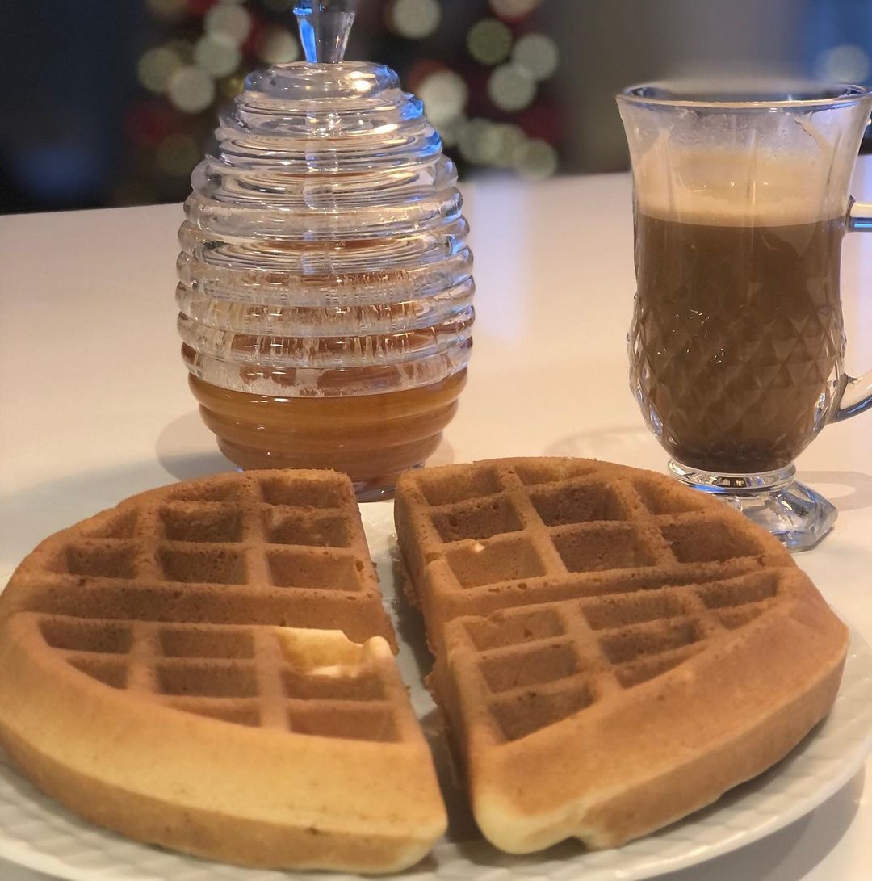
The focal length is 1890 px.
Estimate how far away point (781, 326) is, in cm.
56.7
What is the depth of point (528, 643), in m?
0.469
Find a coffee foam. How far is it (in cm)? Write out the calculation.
Position in the image: (735, 187)
Opposite edges: (633, 179), (844, 195)
Span in pixels = sqrt((844 - 633)^2 + (195 - 179)^2) = 212 px
Real span ≈ 6.2 cm
Depth = focal length * real span / span in pixels = 1890 * 6.2 / 212 = 55.3 cm
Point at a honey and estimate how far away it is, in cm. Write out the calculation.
Position in the image: (331, 431)
Opposite edges: (207, 425), (439, 431)
Span in pixels = sqrt((439 - 207)^2 + (431 - 425)^2) = 232 px
Real span ≈ 7.3 cm
Depth = focal length * real span / span in pixels = 1890 * 7.3 / 232 = 59.5 cm
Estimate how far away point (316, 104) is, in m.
0.580
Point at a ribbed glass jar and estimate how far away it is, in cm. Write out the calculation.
Position in the image: (328, 277)
Opposite edges: (320, 65), (359, 495)
Span in pixels = sqrt((359 - 320)^2 + (495 - 65)^2) = 432 px
Real span ≈ 13.3 cm
Depth = focal length * real span / span in pixels = 1890 * 13.3 / 432 = 58.2 cm
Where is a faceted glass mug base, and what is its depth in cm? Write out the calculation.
Position in the image: (768, 501)
Opposite edges: (669, 464), (832, 526)
Span in pixels = sqrt((832 - 669)^2 + (526 - 464)^2) = 174 px
Real span ≈ 5.4 cm
Depth = focal length * real span / span in pixels = 1890 * 5.4 / 174 = 58.7 cm
